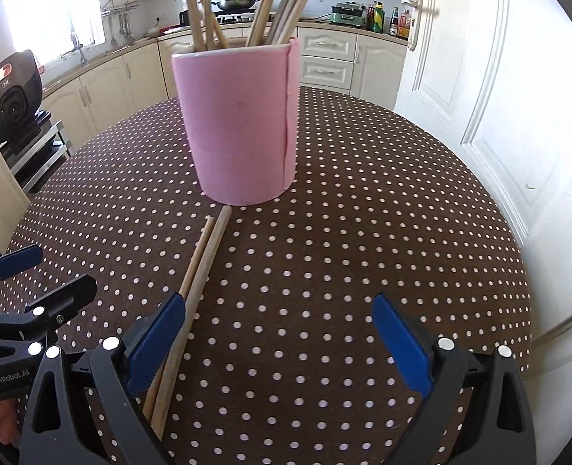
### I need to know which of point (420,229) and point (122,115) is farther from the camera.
point (122,115)

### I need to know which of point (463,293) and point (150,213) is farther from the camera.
point (150,213)

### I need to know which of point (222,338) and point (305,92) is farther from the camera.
point (305,92)

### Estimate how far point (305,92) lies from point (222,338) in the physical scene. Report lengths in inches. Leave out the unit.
13.6

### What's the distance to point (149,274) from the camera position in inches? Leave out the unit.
5.2

